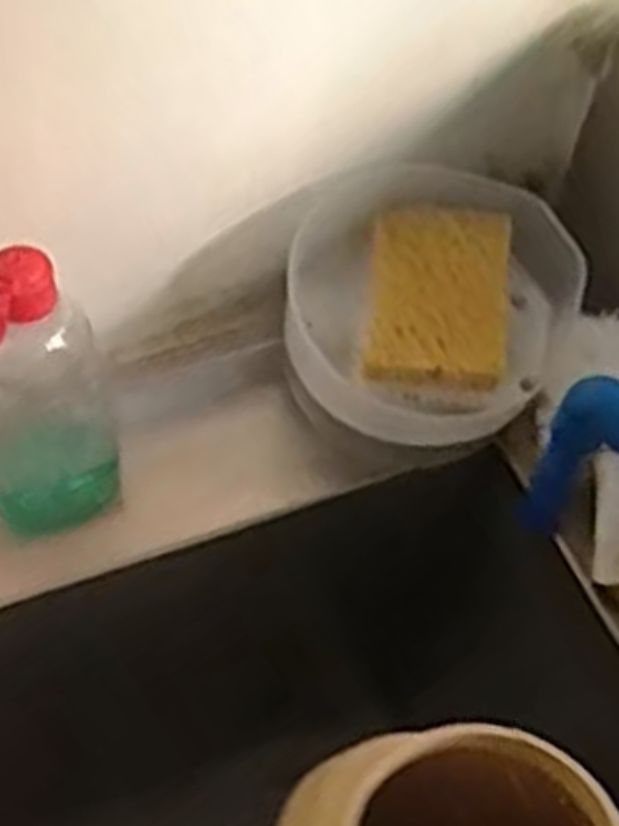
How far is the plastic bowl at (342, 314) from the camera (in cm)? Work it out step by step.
Endpoints: (283, 305), (582, 305)
Actual span ~ 15.3 cm
Apparent span = 582 - 283 = 299 px
Focal length ~ 1210 px
Depth = focal length * actual span / apparent span = 1210 * 15.3 / 299 = 61.9 cm
